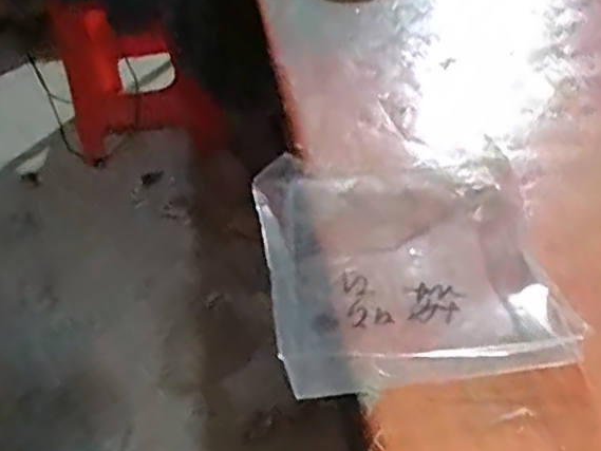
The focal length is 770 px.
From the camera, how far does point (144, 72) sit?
1938mm

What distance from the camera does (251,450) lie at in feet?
4.192

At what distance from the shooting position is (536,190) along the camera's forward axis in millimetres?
553

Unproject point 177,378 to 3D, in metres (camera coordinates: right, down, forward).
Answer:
(-0.208, 0.260, 1.325)

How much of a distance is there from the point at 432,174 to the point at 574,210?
0.339 ft

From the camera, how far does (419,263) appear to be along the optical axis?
50.7 centimetres

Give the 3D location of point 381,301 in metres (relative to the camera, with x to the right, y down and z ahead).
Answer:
(0.051, 0.047, 0.481)

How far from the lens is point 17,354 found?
168.2 cm

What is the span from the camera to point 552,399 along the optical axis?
41.1 cm

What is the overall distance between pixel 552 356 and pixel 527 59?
398 millimetres

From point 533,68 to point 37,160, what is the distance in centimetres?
162.2

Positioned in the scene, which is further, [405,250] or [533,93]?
[533,93]

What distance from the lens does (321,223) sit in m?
0.545

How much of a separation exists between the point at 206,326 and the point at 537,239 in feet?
2.982

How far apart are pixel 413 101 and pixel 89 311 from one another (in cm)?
118.9

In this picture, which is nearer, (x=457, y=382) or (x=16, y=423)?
(x=457, y=382)

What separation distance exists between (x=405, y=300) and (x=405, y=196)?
10.2 cm

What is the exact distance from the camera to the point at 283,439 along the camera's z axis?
1.275 m

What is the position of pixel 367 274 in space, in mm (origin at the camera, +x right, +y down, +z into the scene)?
(44, 32, 504)

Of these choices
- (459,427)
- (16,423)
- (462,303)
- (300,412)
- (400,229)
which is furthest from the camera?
(16,423)

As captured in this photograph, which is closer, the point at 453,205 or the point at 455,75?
the point at 453,205

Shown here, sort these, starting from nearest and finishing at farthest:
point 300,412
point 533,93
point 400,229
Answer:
point 400,229 < point 533,93 < point 300,412

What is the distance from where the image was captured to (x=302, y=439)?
1.269 metres
